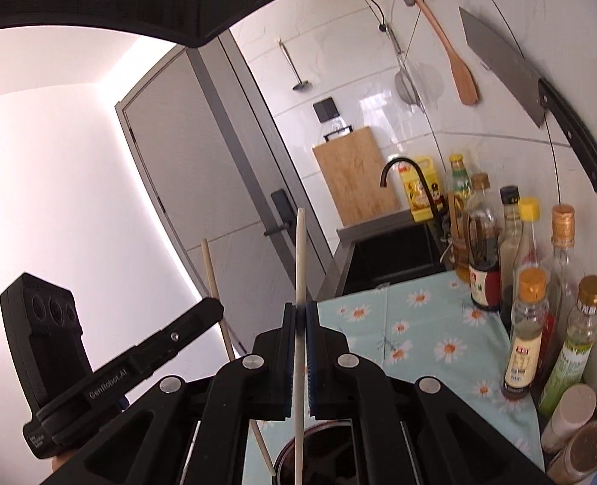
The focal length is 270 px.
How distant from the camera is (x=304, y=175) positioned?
110.9 cm

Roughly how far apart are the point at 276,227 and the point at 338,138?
0.508 m

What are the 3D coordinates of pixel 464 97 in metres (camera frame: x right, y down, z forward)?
(0.322, -0.283, 0.380)

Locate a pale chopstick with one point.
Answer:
(299, 261)

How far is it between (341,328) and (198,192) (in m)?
1.085

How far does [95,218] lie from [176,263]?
1.980ft

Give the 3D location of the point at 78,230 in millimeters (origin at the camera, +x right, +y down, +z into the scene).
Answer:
(-1136, -67, 1013)

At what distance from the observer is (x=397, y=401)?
2.56 inches

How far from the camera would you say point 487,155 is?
0.410 metres

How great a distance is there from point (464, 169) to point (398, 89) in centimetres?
44.7

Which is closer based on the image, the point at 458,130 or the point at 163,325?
the point at 458,130

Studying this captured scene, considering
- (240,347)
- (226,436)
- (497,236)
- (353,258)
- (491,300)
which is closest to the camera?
(226,436)

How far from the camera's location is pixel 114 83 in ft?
3.821

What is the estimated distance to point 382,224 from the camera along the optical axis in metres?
1.050

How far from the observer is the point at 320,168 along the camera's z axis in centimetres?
106.0

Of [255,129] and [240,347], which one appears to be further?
[240,347]

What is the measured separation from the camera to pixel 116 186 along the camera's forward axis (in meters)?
1.261

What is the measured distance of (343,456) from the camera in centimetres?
19.1
